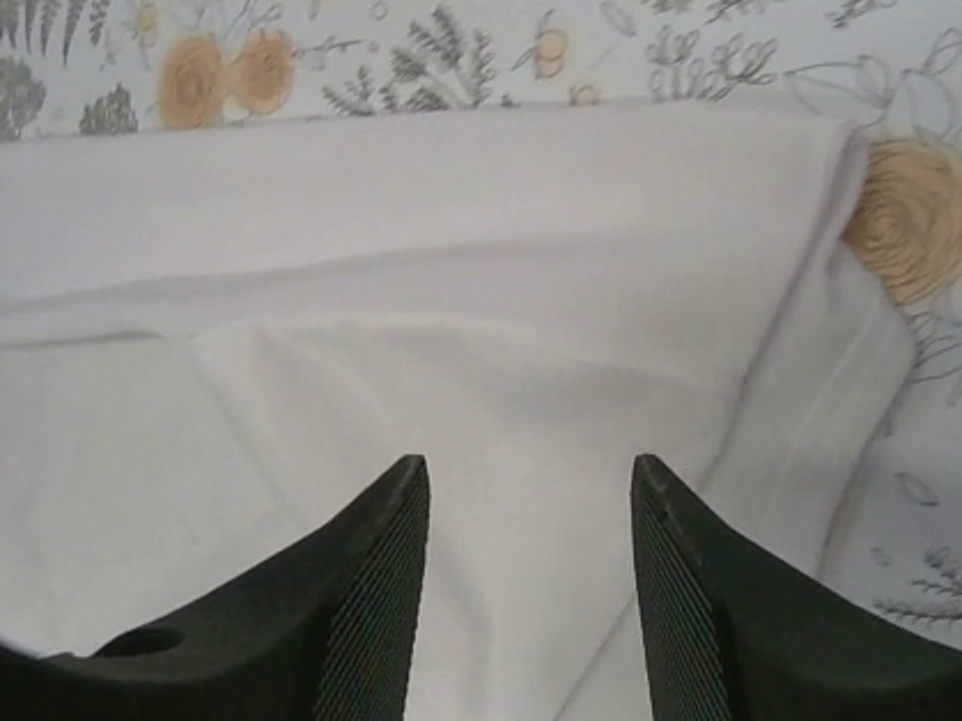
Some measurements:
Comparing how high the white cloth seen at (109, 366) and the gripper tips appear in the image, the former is higher.
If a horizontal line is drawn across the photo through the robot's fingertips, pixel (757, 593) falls below it.
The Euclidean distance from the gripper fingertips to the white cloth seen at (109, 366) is 275 mm.
